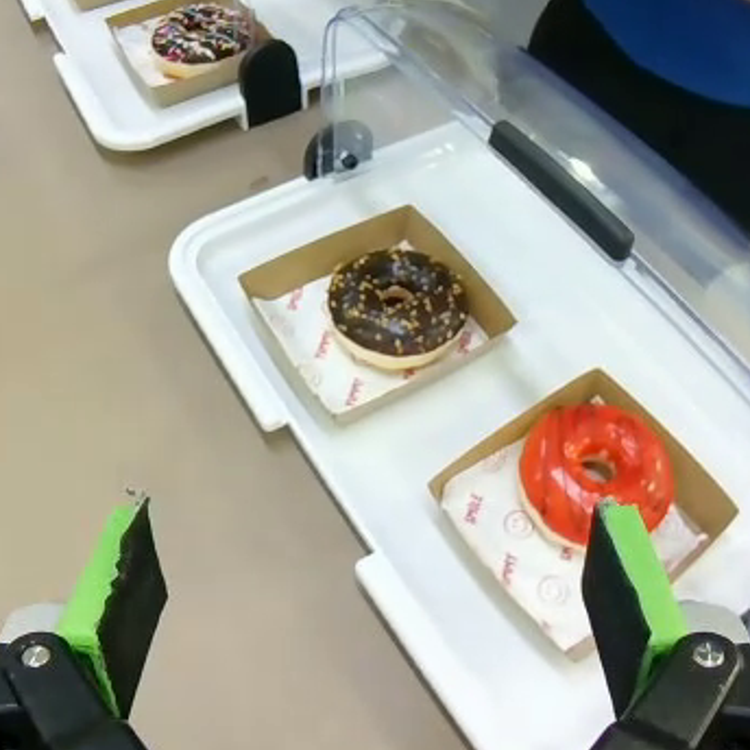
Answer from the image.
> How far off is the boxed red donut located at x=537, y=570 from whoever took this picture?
43.2 cm
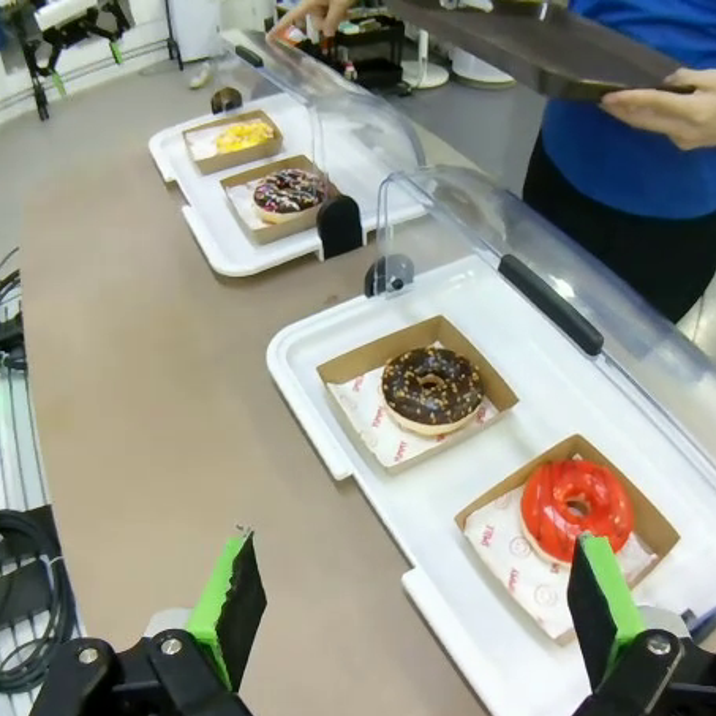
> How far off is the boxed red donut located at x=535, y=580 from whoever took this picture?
43.1 cm
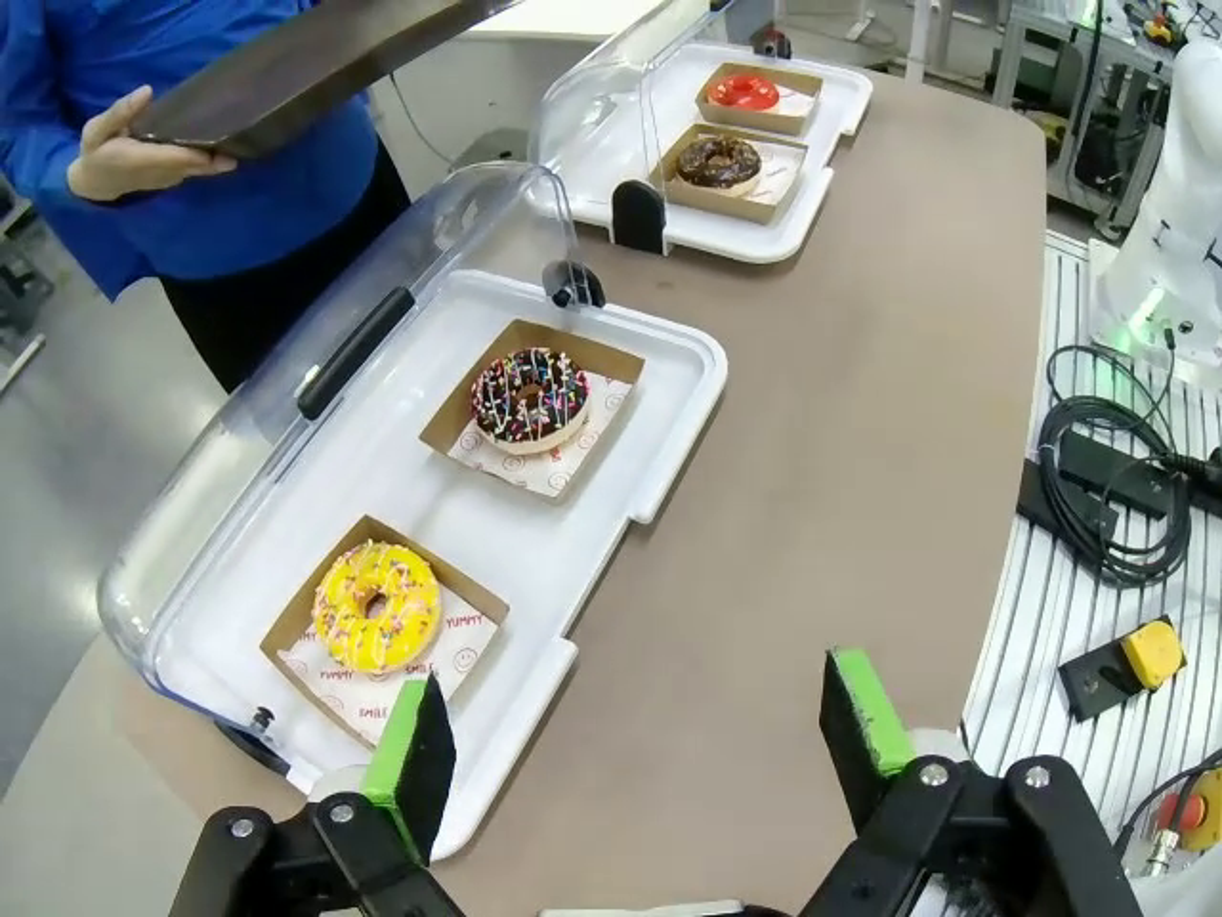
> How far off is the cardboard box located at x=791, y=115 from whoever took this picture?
73.1 cm
